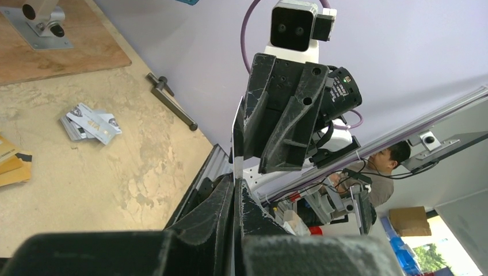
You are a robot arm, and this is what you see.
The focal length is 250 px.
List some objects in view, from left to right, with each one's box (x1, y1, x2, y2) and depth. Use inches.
- brown wooden board: [0, 0, 131, 86], 25.9 in
- yellow envelope: [0, 152, 32, 187], 15.0 in
- silver card: [67, 103, 117, 145], 20.2 in
- black metal clamp: [146, 72, 198, 131], 31.7 in
- black monitor: [353, 190, 376, 235], 30.7 in
- cardboard box: [389, 206, 432, 236], 106.2 in

